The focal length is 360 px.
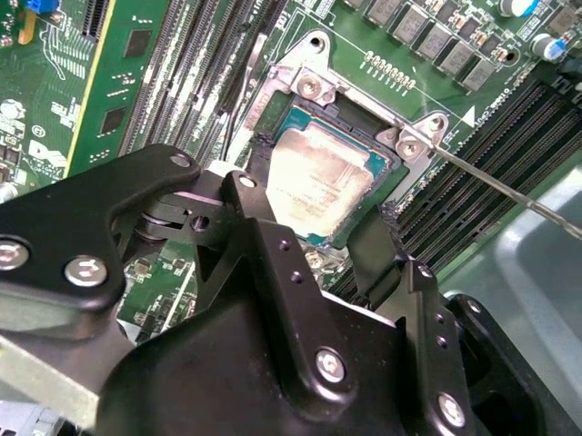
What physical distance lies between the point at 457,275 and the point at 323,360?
0.14 meters

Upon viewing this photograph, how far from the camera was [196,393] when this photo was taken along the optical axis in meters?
0.05

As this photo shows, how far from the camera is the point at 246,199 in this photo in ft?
0.33

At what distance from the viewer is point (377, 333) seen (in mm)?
87

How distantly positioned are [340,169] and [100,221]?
0.317 feet

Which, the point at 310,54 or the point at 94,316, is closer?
the point at 94,316

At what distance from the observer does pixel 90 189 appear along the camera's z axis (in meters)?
0.08

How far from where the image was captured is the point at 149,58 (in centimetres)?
12.6

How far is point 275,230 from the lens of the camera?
89 mm

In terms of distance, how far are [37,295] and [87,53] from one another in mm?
113

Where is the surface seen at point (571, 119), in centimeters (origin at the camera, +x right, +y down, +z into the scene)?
(10.6, -3.6, 13.4)

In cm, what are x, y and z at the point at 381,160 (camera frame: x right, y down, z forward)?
(3.7, -2.2, 14.5)

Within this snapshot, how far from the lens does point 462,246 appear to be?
173mm

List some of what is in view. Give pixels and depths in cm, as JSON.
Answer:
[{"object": "cpu", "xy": [318, 177], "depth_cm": 14.8}, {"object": "thin locking lever", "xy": [510, 192], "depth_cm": 10.4}]

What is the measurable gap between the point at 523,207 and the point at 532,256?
22 millimetres

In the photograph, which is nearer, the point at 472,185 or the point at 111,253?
the point at 111,253

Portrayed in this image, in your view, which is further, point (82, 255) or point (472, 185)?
point (472, 185)

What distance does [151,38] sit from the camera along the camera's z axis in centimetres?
12.0
